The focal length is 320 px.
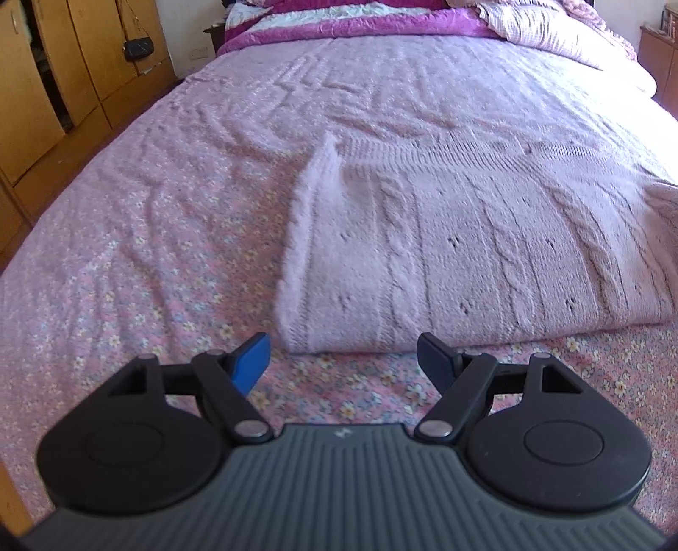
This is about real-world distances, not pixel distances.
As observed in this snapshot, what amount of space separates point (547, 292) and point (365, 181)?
16.7 centimetres

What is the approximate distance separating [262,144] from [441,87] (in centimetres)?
32.4

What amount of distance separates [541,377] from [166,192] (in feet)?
1.239

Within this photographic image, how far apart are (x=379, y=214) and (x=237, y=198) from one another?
0.150 metres

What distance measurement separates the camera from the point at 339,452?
0.053 metres

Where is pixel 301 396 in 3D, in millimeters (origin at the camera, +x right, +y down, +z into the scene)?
(-23, 77, 164)

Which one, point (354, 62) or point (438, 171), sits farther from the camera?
point (354, 62)

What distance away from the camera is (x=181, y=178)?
0.338 metres

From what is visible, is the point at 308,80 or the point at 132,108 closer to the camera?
the point at 308,80

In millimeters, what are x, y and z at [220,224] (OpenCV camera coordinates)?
(-112, -32, 270)

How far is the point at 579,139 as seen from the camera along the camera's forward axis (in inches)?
12.99

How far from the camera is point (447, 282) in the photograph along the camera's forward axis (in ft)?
0.639

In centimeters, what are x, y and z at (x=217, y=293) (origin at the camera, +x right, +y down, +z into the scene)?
(-9.2, 2.4, 21.6)

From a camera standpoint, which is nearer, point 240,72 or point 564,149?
point 564,149

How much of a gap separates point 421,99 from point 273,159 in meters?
0.258

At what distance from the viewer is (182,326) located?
0.196 m

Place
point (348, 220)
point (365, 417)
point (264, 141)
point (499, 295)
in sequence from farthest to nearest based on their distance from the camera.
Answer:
point (264, 141), point (348, 220), point (499, 295), point (365, 417)

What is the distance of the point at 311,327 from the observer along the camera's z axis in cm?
17.5

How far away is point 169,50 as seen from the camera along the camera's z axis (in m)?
1.794

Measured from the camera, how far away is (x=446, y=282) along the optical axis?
19.5cm

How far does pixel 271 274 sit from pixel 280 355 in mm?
65

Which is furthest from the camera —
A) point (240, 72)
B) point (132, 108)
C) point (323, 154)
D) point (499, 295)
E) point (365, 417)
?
point (132, 108)

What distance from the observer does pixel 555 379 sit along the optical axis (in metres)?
0.075
